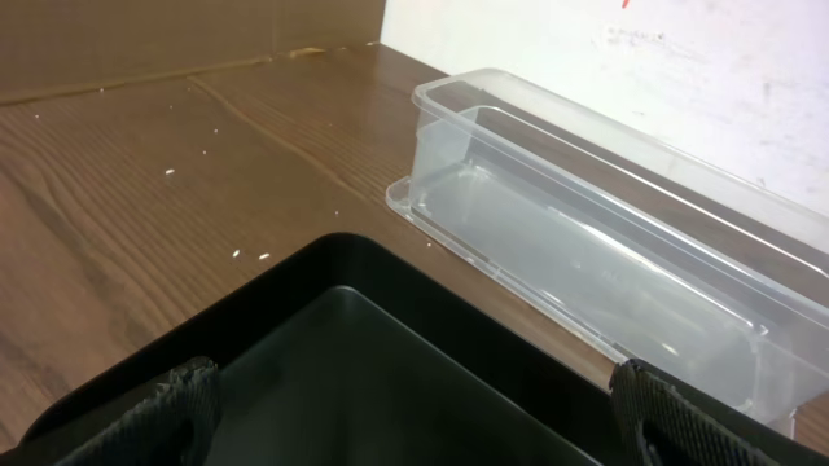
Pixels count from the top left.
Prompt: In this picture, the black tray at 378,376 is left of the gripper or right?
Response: left

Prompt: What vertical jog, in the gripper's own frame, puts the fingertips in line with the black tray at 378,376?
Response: 10.6 cm down

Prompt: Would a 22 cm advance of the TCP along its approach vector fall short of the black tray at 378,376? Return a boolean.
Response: false

